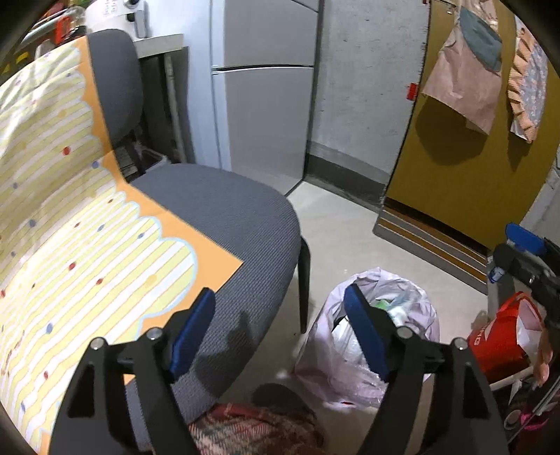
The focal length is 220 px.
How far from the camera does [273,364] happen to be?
538mm

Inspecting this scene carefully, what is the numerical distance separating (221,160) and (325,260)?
1.671 ft

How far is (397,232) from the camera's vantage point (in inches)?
35.80

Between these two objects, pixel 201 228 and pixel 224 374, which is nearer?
pixel 224 374

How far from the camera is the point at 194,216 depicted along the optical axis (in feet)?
0.81

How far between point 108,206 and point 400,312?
555 millimetres

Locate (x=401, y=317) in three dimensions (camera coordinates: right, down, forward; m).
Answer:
(0.224, 0.149, 0.331)

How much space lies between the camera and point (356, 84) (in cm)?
71.9

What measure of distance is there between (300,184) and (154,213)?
3.096 feet

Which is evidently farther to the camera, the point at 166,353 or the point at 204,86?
the point at 204,86

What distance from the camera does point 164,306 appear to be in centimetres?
16.9

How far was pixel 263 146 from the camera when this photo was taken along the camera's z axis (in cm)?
68.8

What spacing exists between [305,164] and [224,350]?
3.607 ft

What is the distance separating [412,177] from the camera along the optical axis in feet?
2.60

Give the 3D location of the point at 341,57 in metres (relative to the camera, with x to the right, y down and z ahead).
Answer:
(0.267, -0.771, 0.660)

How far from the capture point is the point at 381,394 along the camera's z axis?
252 mm

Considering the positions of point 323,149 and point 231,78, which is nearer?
point 231,78
